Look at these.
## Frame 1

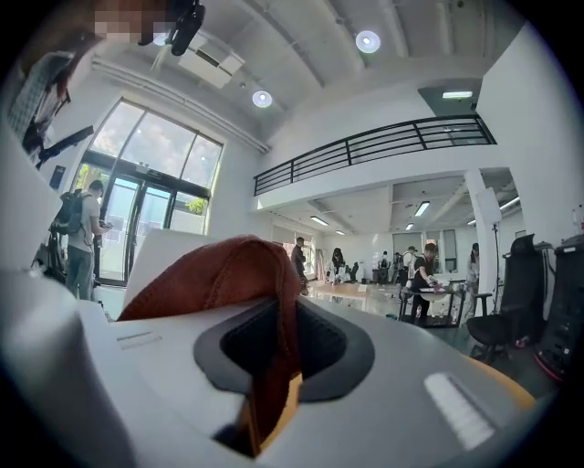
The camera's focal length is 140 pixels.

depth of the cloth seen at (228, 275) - 0.3 ft.
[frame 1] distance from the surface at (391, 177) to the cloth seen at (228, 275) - 8.8 ft.
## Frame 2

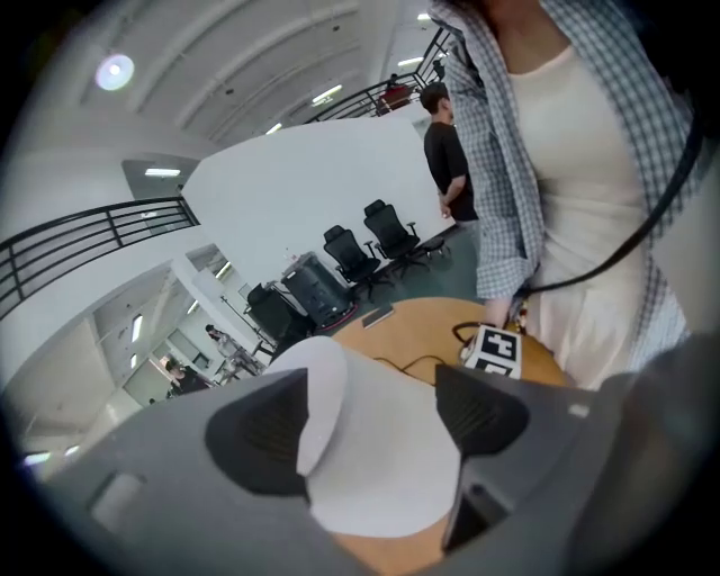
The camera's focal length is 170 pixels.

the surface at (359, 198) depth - 7.7 ft.
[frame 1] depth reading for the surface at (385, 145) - 6.9 ft.
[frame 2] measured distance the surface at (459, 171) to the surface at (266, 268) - 9.3 ft.
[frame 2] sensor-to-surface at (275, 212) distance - 7.4 ft.
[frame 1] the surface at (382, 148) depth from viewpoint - 7.0 ft.
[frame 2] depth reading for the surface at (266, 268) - 8.4 ft.
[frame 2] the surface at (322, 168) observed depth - 6.9 ft.
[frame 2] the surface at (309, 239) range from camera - 8.1 ft.
